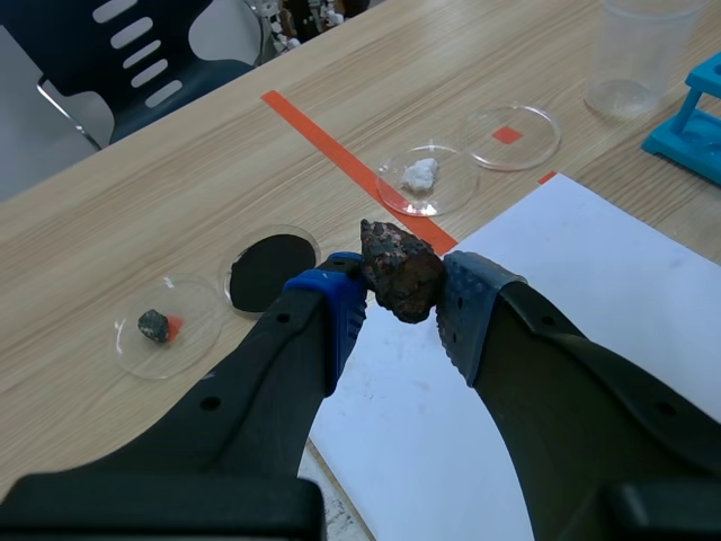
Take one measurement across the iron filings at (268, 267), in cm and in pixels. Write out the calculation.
True size: about 8.0 cm
Endpoints: (231, 301), (301, 238)
Size in the image = sqrt((301 - 231)^2 + (301 - 238)^2) = 94 px
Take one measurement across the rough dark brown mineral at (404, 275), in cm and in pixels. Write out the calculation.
True size: about 2.8 cm
Endpoints: (362, 253), (438, 294)
Size in the image = sqrt((438 - 362)^2 + (294 - 253)^2) = 86 px
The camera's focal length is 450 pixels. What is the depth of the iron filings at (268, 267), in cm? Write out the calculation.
Depth = focal length * true size / size in the image = 450 * 8.0 / 94 = 38.3 cm
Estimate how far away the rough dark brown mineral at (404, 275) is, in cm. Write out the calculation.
Depth = focal length * true size / size in the image = 450 * 2.8 / 86 = 14.7 cm
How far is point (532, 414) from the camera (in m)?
0.100
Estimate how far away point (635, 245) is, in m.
0.334
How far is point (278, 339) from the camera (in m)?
0.096
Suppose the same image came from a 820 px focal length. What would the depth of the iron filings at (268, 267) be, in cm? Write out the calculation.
Depth = focal length * true size / size in the image = 820 * 8.0 / 94 = 69.8 cm
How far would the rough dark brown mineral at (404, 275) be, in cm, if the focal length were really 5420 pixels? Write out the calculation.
Depth = focal length * true size / size in the image = 5420 * 2.8 / 86 = 176.5 cm
